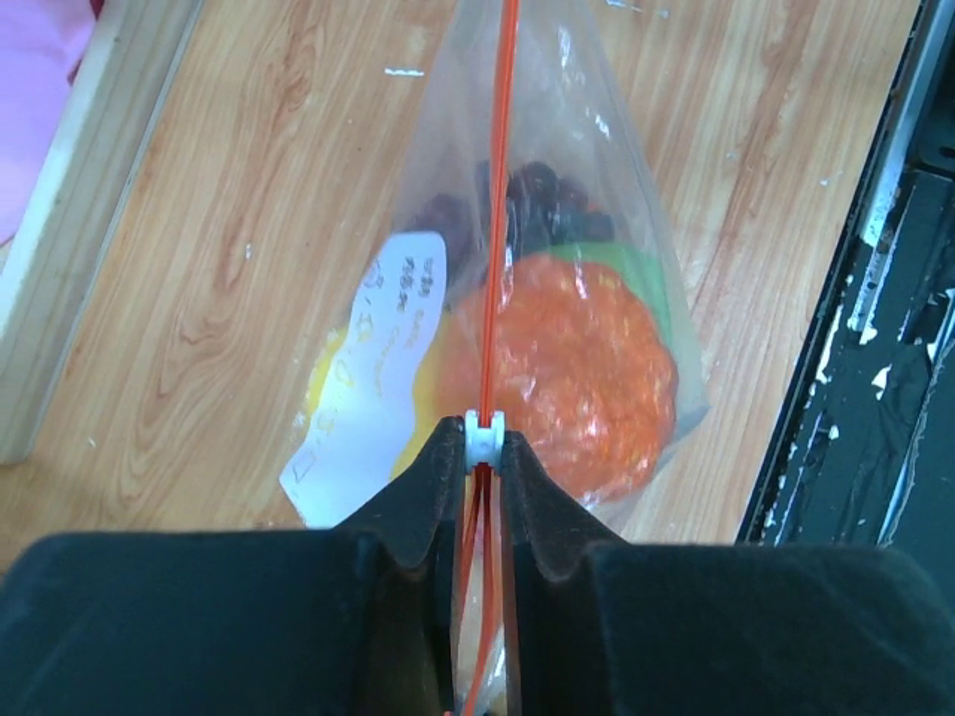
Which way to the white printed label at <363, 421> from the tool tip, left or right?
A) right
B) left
B
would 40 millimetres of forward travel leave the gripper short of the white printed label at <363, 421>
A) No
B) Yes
A
